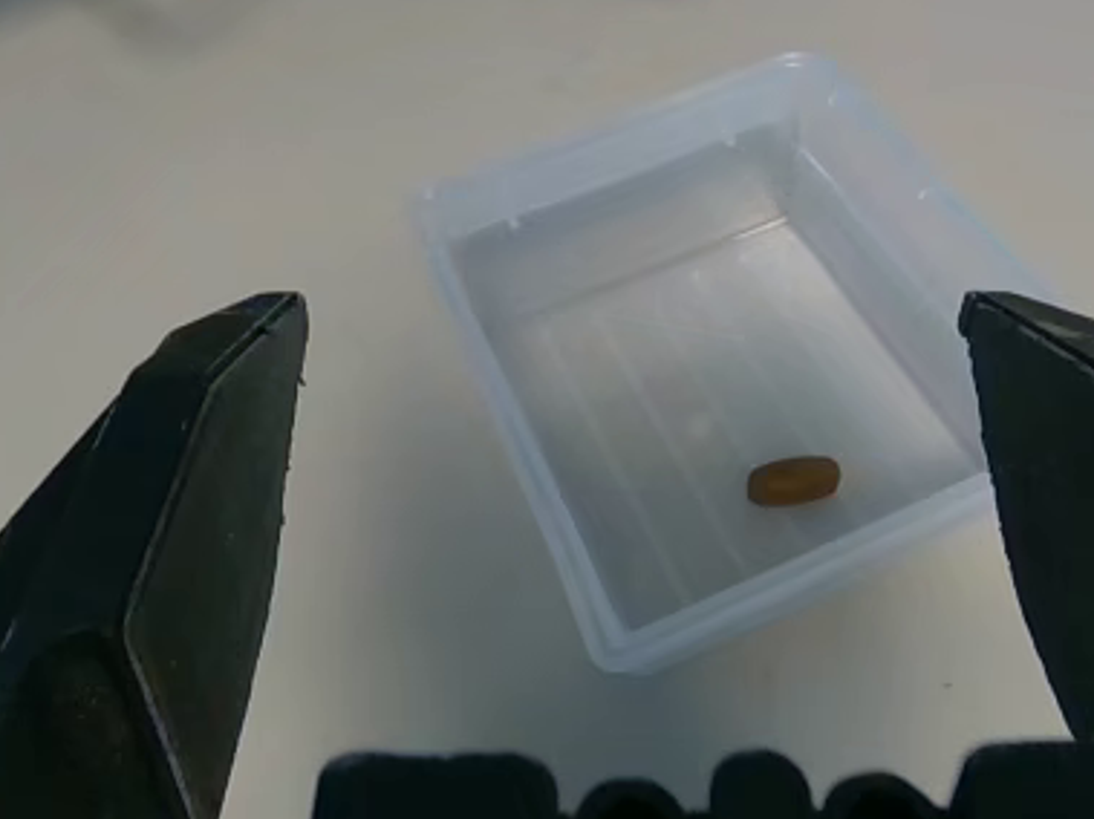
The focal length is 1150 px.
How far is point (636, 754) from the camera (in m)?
0.212
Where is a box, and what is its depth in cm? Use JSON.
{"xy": [720, 356], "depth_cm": 27.6}
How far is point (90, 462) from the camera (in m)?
0.096
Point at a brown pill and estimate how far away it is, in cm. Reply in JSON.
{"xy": [795, 480], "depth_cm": 24.4}
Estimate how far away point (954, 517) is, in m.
0.229
